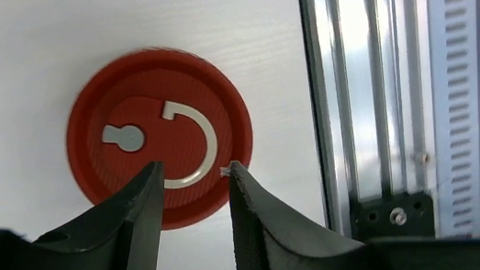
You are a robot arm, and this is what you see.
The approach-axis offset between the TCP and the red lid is 66 millimetres.
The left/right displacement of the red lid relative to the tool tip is 21 millimetres to the left.
